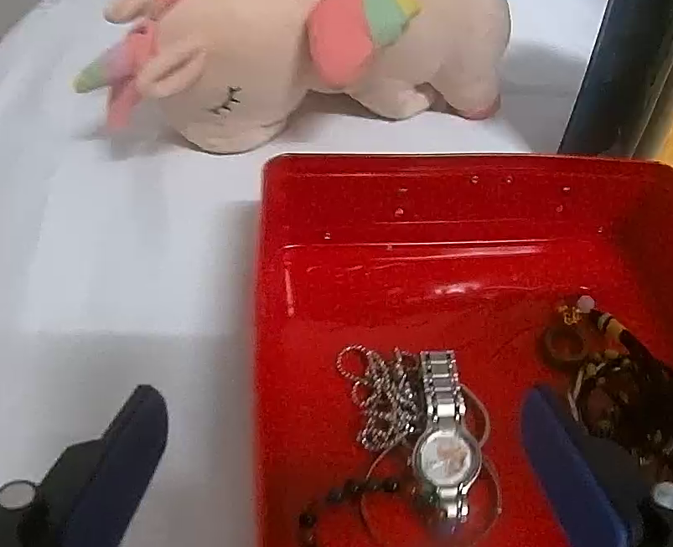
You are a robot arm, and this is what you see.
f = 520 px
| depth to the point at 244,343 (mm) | 257 |
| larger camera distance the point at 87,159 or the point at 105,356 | point at 87,159 |
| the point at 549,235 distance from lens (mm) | 310 |
